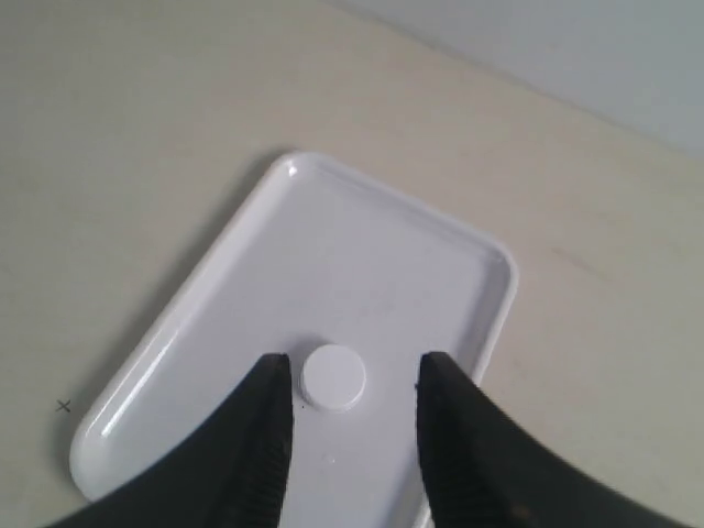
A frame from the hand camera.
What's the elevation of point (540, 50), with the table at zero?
3.8 cm
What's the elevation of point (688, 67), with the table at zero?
7.2 cm
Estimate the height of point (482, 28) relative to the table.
3.7 cm
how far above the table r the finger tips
21.6 cm
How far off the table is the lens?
33.8 cm
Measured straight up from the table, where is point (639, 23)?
9.0 cm
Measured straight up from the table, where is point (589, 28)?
7.2 cm
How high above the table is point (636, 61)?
6.0 cm
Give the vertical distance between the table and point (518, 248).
0.0 cm
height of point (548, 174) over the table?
0.0 cm
